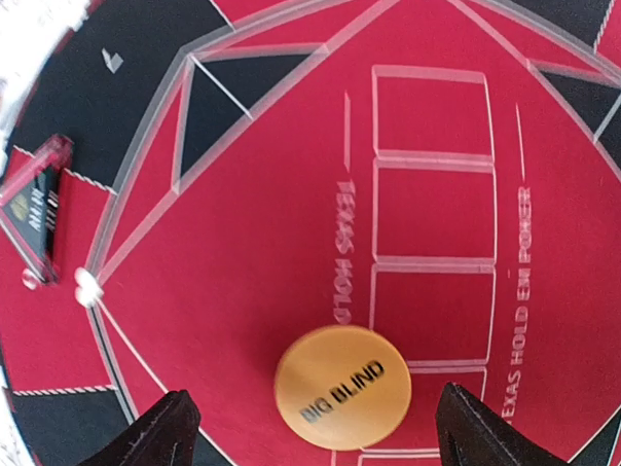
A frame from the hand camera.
The point at (x=444, y=426) — depth?
8.7 centimetres
The round mat located at (x=238, y=243) is how far from the camera?
12.6 centimetres
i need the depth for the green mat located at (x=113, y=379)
not found
the depth at the point at (x=194, y=31)?
13.5 centimetres
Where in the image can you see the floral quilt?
not in this picture
